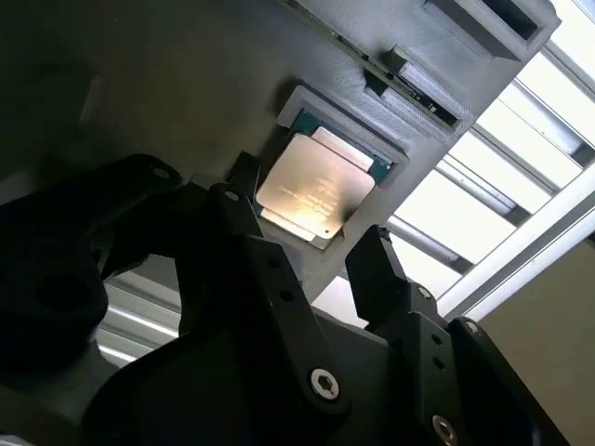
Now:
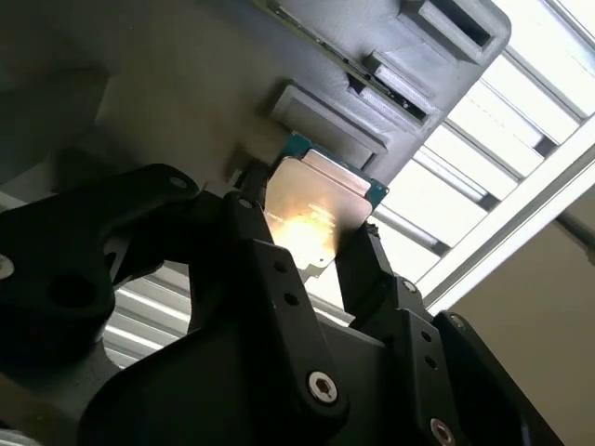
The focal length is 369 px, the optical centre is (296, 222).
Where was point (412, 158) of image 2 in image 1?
[434, 167]
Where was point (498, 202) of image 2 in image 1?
[529, 216]
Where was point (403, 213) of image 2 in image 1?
[419, 226]
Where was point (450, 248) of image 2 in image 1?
[473, 265]
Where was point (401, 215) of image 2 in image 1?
[417, 227]
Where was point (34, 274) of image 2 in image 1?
on the gripper
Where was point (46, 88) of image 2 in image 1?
[21, 88]
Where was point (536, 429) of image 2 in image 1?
on the gripper
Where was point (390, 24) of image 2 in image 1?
[414, 15]
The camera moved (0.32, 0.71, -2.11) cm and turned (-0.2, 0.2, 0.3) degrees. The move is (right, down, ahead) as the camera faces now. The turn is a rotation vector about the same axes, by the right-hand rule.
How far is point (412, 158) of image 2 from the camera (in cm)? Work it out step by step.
Match in image 1: (434, 167)
Lens distortion: small
With the camera's turn undone = (434, 167) rotated by (0.2, -0.2, -0.3) degrees = (432, 165)
Parallax in x = 432 - 412 = 20 px
Pixels from centre = 432 - 296 = 136 px
Depth = (focal length * move right - pixels from centre * move ahead) / parallax = (369 * 0.32 - 136 * (-2.11)) / 20 = (118.08 - (-286.96)) / 20 = 405.04 / 20 = 20.3 cm
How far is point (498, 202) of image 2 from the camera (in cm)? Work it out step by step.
Match in image 1: (529, 216)
Lens distortion: small
With the camera's turn undone = (529, 216) rotated by (0.2, -0.2, -0.3) degrees = (527, 214)
Parallax in x = 527 - 498 = 29 px
Pixels from centre = 527 - 296 = 231 px
Depth = (focal length * move right - pixels from centre * move ahead) / parallax = (369 * 0.32 - 231 * (-2.11)) / 29 = (118.08 - (-487.41)) / 29 = 605.49 / 29 = 20.9 cm
